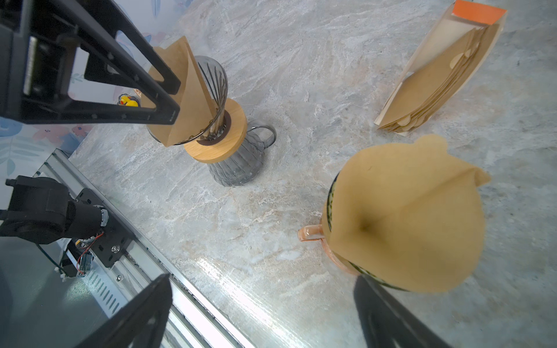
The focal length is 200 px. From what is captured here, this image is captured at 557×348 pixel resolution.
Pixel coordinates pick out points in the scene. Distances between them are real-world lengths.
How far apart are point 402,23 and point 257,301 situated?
55.5 centimetres

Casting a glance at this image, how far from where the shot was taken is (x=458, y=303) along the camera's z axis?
234mm

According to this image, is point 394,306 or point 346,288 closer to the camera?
point 394,306

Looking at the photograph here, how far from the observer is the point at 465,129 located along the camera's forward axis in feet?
0.973

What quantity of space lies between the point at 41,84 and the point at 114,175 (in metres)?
0.427

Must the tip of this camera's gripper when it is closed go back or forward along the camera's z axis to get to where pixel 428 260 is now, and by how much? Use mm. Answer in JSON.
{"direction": "forward", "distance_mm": 31}

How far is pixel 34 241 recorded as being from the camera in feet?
1.033

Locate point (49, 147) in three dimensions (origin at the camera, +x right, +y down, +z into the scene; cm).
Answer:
(-60.0, -6.9, 54.4)

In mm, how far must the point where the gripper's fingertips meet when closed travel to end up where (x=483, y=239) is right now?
132

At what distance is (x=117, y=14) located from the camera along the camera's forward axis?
15.9 cm

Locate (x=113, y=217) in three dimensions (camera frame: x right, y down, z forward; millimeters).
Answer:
(-311, 86, 402)

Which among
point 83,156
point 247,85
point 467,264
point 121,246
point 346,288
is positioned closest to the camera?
point 467,264

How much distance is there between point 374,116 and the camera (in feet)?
1.121

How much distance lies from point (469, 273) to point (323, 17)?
0.524 m

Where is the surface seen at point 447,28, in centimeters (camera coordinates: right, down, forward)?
(24.2, -17.9, 25.7)

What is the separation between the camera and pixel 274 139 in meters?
0.378

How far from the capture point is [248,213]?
341 mm

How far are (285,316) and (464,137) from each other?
36.4cm

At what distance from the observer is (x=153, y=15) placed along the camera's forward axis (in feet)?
2.066

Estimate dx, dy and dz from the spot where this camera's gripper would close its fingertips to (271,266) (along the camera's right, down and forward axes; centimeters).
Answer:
(1.2, 8.5, 20.8)

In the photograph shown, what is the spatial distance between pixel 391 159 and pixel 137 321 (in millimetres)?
176

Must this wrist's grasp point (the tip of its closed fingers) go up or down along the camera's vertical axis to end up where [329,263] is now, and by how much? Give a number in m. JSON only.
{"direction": "down", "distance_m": 0.073}

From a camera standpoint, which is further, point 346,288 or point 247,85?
point 247,85

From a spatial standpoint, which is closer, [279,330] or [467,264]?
[467,264]

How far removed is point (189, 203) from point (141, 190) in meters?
0.130

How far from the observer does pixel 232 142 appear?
26.7cm

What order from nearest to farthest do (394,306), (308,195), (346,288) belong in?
1. (394,306)
2. (346,288)
3. (308,195)
